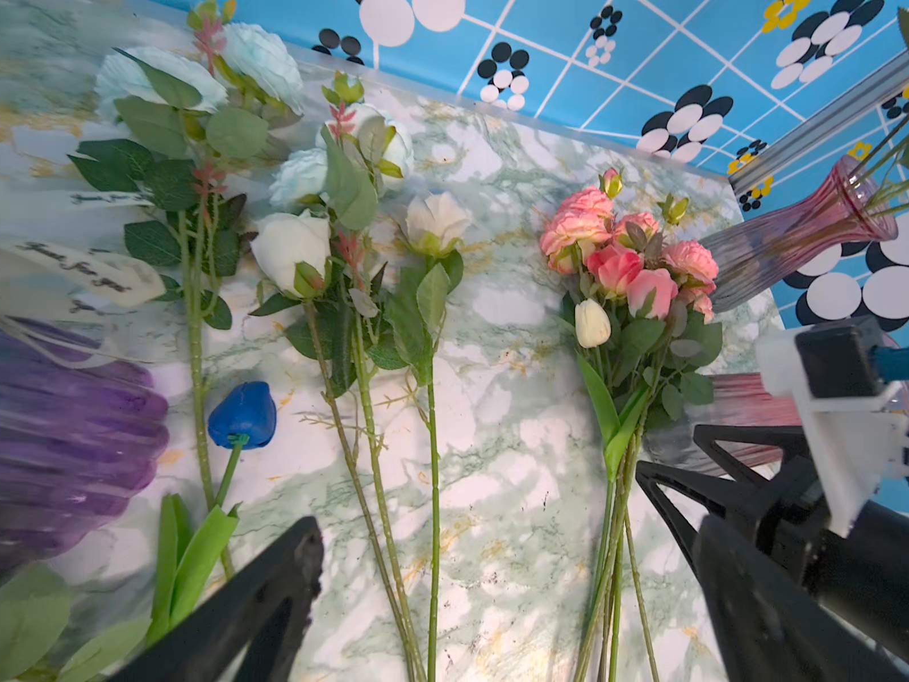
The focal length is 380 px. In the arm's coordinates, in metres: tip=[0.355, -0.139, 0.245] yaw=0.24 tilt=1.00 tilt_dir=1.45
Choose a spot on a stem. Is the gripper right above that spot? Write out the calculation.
Stem: at (643, 616)
Going straight down, the gripper lands at: (350, 521)
Error right in the image ~ 0.277 m
Error up in the image ~ -0.080 m
Image right, in the arm's axes = (cos(yaw), sin(yaw)) = (cos(0.24), sin(0.24)) = (0.971, 0.238)
Image up, in the arm's axes = (-sin(yaw), cos(yaw)) = (-0.238, 0.971)
Move = error right * image right + error up * image up = 0.277 * (0.971, 0.238) + (-0.080) * (-0.238, 0.971) = (0.288, -0.012) m
Target = tip + move = (0.355, -0.139) + (0.288, -0.012) = (0.643, -0.151) m
Length of the move = sqrt(0.288**2 + (-0.012)**2) = 0.288 m
Lined up (within 0.02 m)? 0.288 >= 0.02, so no
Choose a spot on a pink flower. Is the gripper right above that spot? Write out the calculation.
Pink flower: at (655, 280)
Going straight down, the gripper lands at: (350, 521)
Error right in the image ~ 0.255 m
Error up in the image ~ 0.209 m
Image right, in the arm's axes = (cos(yaw), sin(yaw)) = (cos(0.24), sin(0.24)) = (0.971, 0.238)
Image up, in the arm's axes = (-sin(yaw), cos(yaw)) = (-0.238, 0.971)
Move = error right * image right + error up * image up = 0.255 * (0.971, 0.238) + 0.209 * (-0.238, 0.971) = (0.198, 0.264) m
Target = tip + move = (0.355, -0.139) + (0.198, 0.264) = (0.553, 0.125) m
Length of the move = sqrt(0.198**2 + 0.264**2) = 0.330 m
Lined up (within 0.02 m)? 0.330 >= 0.02, so no
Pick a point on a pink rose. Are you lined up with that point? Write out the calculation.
Pink rose: at (689, 259)
Going straight down, the gripper lands at: (350, 521)
Error right in the image ~ 0.310 m
Error up in the image ~ 0.246 m
Image right, in the arm's axes = (cos(yaw), sin(yaw)) = (cos(0.24), sin(0.24)) = (0.971, 0.238)
Image up, in the arm's axes = (-sin(yaw), cos(yaw)) = (-0.238, 0.971)
Move = error right * image right + error up * image up = 0.310 * (0.971, 0.238) + 0.246 * (-0.238, 0.971) = (0.242, 0.313) m
Target = tip + move = (0.355, -0.139) + (0.242, 0.313) = (0.597, 0.174) m
Length of the move = sqrt(0.242**2 + 0.313**2) = 0.396 m
Lined up (within 0.02 m)? 0.396 >= 0.02, so no
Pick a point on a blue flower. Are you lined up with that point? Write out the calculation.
Blue flower: at (246, 415)
Going straight down, the gripper lands at: (350, 521)
Error right in the image ~ -0.078 m
Error up in the image ~ 0.058 m
Image right, in the arm's axes = (cos(yaw), sin(yaw)) = (cos(0.24), sin(0.24)) = (0.971, 0.238)
Image up, in the arm's axes = (-sin(yaw), cos(yaw)) = (-0.238, 0.971)
Move = error right * image right + error up * image up = -0.078 * (0.971, 0.238) + 0.058 * (-0.238, 0.971) = (-0.090, 0.038) m
Target = tip + move = (0.355, -0.139) + (-0.090, 0.038) = (0.265, -0.101) m
Length of the move = sqrt((-0.090)**2 + 0.038**2) = 0.098 m
Lined up (within 0.02 m)? 0.098 >= 0.02, so no
